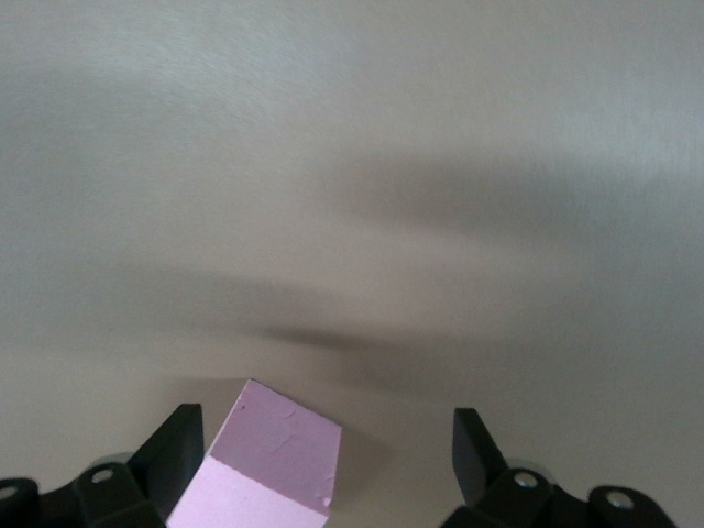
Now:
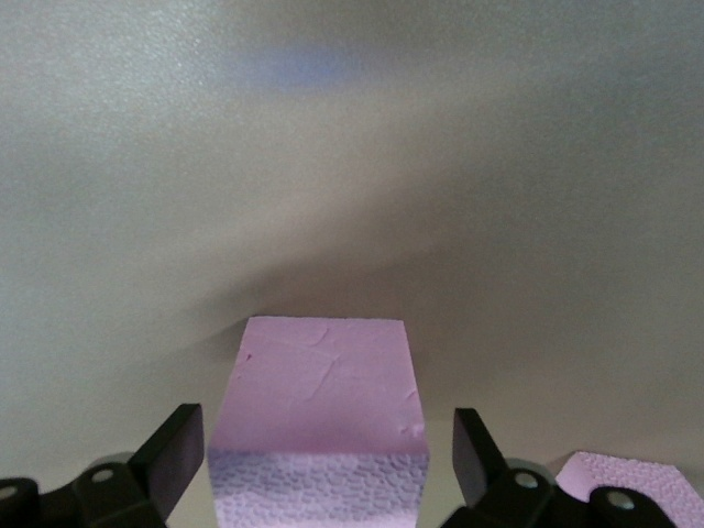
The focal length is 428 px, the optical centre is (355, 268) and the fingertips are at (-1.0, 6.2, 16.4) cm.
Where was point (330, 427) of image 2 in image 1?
[279, 476]
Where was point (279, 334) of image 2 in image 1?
[265, 401]
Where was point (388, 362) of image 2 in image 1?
[323, 451]
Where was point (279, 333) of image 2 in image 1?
[265, 400]
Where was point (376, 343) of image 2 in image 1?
[320, 435]
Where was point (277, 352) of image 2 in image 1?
[260, 412]
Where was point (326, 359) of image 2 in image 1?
[288, 431]
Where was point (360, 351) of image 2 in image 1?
[309, 436]
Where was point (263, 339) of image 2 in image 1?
[254, 399]
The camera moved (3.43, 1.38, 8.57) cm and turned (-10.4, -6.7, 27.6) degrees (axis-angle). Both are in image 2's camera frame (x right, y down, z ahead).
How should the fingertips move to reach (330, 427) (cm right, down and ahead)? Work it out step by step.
Match in image 1: (279, 476)
Lens distortion: small
Without the rotation = (279, 476) rotated by (10.4, 6.7, -27.6) degrees = (411, 388)
Parallax in x = 411 - 330 = 81 px
Pixels from centre = 411 - 355 = 56 px
Depth = (focal length * move right - pixels from centre * move ahead) / parallax = (428 * 3.43 - 56 * 8.57) / 81 = (1468.04 - 479.92) / 81 = 988.12 / 81 = 12.2 cm
Right of the camera = (x - centre x) * depth / focal length = (330 - 355) * 12.2 / 428 = -0.7 cm
Down from the camera = (y - centre y) * depth / focal length = (427 - 268) * 12.2 / 428 = 4.5 cm
Offset = (right, down, depth) - fingertips = (-0.7, 4.5, 12.2) - (-1.0, 6.2, 16.4) = (0.3, -1.7, -4.2) cm
If I closed now, would that point be between the fingertips? no
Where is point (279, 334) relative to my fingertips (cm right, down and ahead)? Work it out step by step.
Match in image 1: (265, 401)
Lens distortion: small
Without the rotation = (265, 401) rotated by (10.4, 6.7, -27.6) degrees = (367, 335)
Parallax in x = 367 - 279 = 88 px
Pixels from centre = 367 - 355 = 12 px
Depth = (focal length * move right - pixels from centre * move ahead) / parallax = (428 * 3.43 - 12 * 8.57) / 88 = (1468.04 - 102.84) / 88 = 1365.2 / 88 = 15.5 cm
Right of the camera = (x - centre x) * depth / focal length = (279 - 355) * 15.5 / 428 = -2.8 cm
Down from the camera = (y - centre y) * depth / focal length = (334 - 268) * 15.5 / 428 = 2.4 cm
Offset = (right, down, depth) - fingertips = (-2.8, 2.4, 15.5) - (-1.0, 6.2, 16.4) = (-1.8, -3.8, -0.9) cm
If I closed now, would that point be between the fingertips? no
